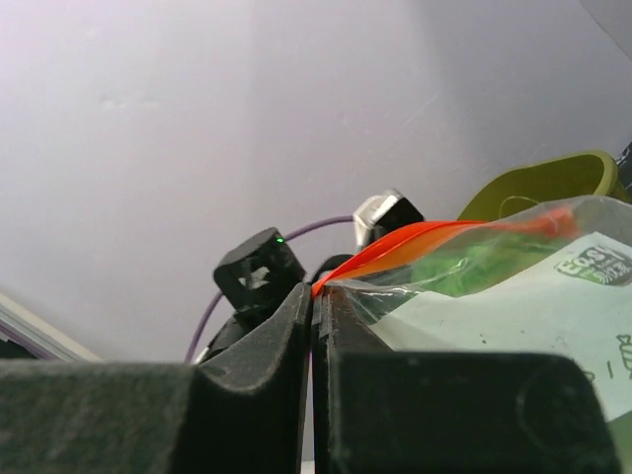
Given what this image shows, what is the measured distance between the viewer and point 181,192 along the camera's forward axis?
729 mm

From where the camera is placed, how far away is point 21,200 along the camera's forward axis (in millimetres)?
717

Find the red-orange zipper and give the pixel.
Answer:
(414, 242)

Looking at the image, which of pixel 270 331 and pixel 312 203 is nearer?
pixel 270 331

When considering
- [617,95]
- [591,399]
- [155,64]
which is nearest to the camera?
[591,399]

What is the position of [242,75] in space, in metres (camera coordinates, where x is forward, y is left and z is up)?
(0.708, 0.119, 0.264)

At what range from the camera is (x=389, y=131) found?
0.734 metres

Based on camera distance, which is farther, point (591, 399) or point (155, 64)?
point (155, 64)

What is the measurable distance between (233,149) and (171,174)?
11.1cm

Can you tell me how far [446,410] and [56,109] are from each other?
81.9 cm

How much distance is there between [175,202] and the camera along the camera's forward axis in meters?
0.731

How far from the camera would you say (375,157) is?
740 mm

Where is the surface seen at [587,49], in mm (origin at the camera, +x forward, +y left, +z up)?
(732, -482, 333)

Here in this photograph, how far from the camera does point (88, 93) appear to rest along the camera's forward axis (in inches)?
27.52

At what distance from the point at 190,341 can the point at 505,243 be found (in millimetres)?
715

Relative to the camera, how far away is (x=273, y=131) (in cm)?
72.4

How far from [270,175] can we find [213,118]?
13.0 centimetres

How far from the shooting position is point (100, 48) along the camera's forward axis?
2.266 ft
